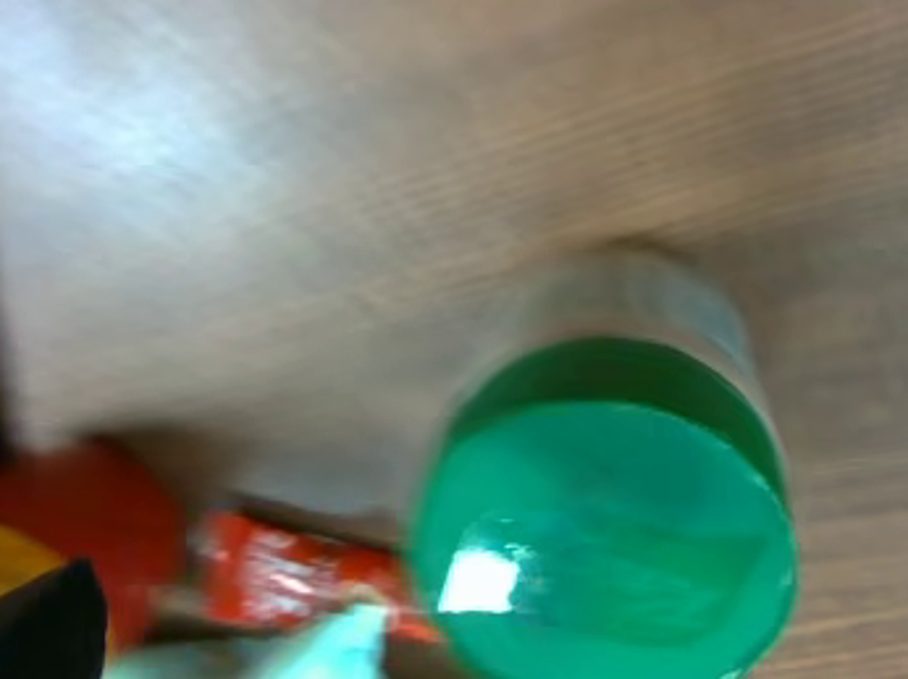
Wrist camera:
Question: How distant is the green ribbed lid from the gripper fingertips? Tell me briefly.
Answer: My estimate: 4.9 centimeters.

